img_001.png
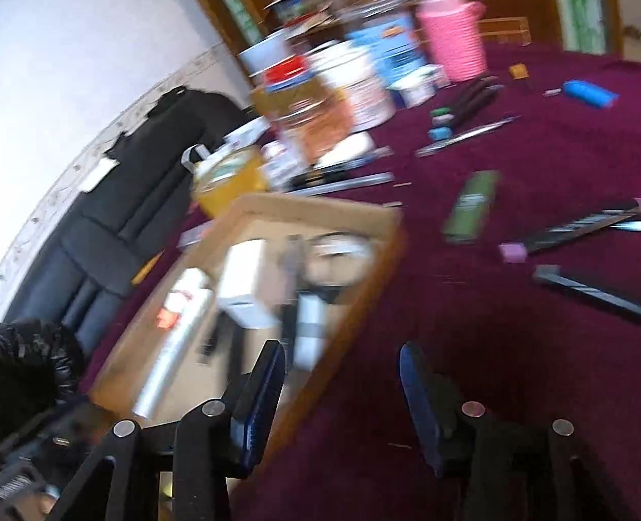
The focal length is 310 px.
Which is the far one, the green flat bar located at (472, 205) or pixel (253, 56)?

It would be pixel (253, 56).

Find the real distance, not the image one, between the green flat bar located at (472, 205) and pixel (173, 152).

1285 mm or so.

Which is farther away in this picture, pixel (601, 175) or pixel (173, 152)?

I think pixel (173, 152).

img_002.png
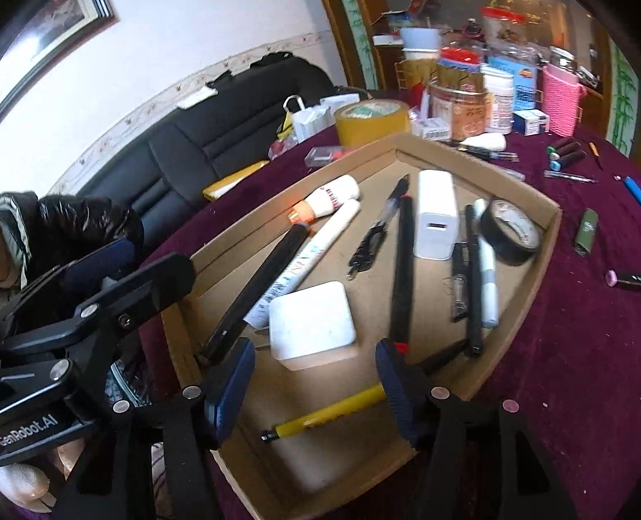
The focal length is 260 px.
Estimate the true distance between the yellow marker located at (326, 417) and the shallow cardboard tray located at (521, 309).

127 mm or so.

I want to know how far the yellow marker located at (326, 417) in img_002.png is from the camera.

About 121 mm.

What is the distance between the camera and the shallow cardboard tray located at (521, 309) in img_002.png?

Somewhere near 110 mm.

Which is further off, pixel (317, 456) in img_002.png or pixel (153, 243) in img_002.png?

Pixel (153, 243) in img_002.png is more distant.

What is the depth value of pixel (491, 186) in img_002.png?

That's 200 mm.

